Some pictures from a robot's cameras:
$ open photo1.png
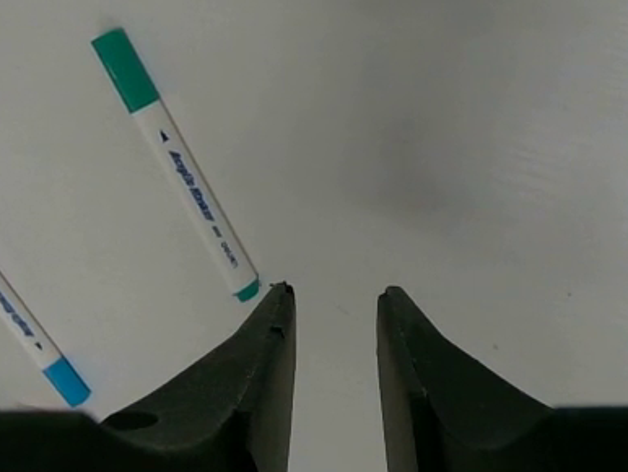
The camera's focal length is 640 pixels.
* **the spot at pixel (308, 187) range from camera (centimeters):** 25
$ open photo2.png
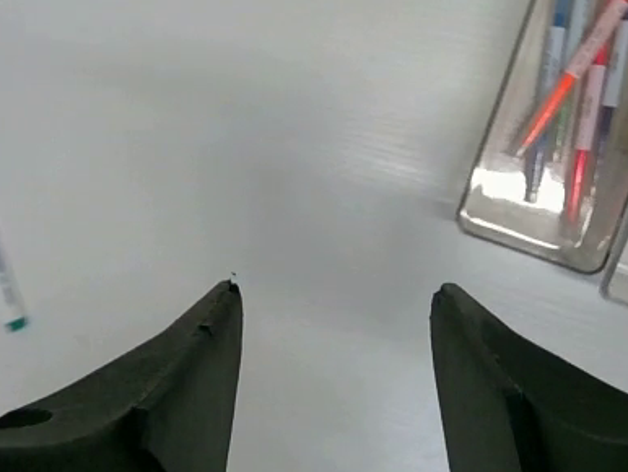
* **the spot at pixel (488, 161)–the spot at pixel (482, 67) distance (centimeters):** 6
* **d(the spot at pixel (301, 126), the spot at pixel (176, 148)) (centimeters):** 8
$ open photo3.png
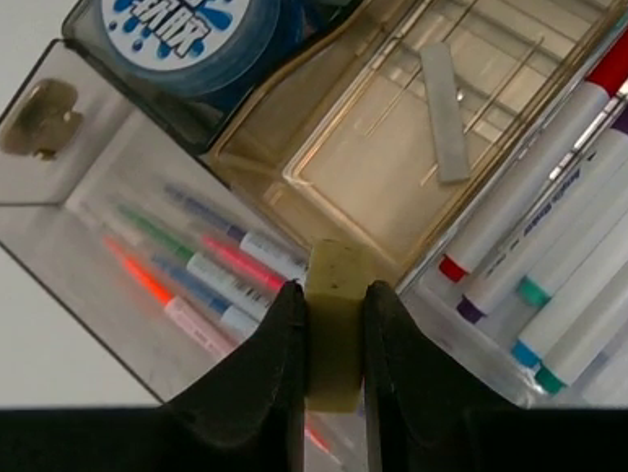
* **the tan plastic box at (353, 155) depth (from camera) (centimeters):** 27
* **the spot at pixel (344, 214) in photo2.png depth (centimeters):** 40
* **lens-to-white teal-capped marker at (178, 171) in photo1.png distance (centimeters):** 26
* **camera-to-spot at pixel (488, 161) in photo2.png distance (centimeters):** 38
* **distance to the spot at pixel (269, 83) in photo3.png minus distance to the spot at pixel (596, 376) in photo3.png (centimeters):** -3
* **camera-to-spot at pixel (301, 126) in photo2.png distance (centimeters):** 39
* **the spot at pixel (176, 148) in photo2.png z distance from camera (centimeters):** 41
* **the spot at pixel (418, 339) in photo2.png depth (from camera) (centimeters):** 40
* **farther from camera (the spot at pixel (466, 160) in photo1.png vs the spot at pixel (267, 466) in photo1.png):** spot at pixel (466, 160) in photo1.png
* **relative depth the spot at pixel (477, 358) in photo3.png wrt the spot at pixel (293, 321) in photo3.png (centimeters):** 14
